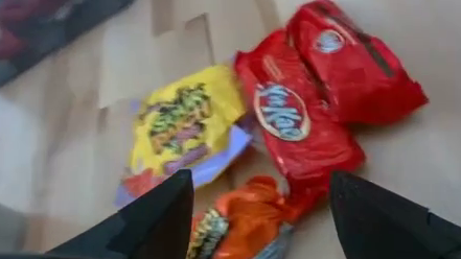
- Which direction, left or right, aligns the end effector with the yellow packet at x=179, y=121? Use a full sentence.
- To line up with the yellow packet at x=179, y=121, the gripper must shift left.
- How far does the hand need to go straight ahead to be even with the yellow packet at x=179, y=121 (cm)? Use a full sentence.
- The yellow packet at x=179, y=121 lies ahead of the gripper tips, along the gripper axis, by 6.7 cm.
